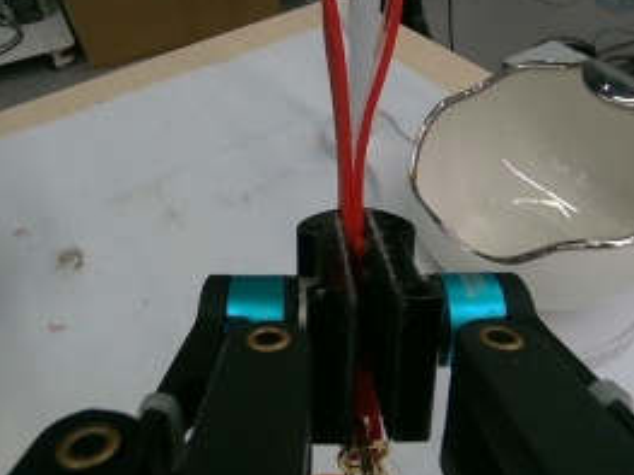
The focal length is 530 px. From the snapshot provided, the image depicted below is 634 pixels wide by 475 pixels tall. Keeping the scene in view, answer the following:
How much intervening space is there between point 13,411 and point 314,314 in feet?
0.865

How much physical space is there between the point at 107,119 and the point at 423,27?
3.604ft

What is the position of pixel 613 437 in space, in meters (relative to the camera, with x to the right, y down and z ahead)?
(0.030, 0.020, 0.054)

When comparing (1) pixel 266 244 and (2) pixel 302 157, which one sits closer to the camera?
(1) pixel 266 244

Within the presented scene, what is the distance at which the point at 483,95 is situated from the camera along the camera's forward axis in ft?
0.994

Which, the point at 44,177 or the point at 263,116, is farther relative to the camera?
the point at 263,116

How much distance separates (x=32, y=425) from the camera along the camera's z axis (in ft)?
0.876

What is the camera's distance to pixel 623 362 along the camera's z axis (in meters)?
0.284

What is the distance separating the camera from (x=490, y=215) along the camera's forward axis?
1.073ft

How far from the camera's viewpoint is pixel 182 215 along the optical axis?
14.57 inches

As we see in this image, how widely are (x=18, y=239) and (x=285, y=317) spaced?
34.4 centimetres

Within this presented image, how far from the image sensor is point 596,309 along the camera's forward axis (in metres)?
0.289

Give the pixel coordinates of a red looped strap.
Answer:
(341,95)

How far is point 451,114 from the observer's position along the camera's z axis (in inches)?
11.77

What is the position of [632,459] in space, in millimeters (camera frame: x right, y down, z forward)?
(30, 21, 51)

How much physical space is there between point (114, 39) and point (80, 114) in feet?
5.010

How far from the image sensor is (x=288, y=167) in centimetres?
40.1

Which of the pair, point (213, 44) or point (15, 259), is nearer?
point (15, 259)
